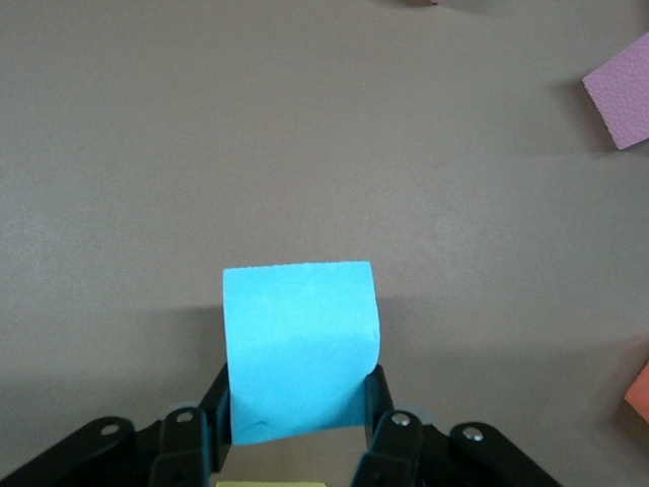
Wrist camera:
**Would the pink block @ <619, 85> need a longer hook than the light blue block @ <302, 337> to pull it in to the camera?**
yes

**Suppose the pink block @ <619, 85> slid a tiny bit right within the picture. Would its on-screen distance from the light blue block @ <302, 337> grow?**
yes

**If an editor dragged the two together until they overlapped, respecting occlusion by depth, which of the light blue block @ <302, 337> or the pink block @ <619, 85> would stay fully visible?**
the light blue block

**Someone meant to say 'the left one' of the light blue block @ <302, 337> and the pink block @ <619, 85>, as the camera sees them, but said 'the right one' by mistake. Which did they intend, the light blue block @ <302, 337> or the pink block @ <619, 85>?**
the light blue block

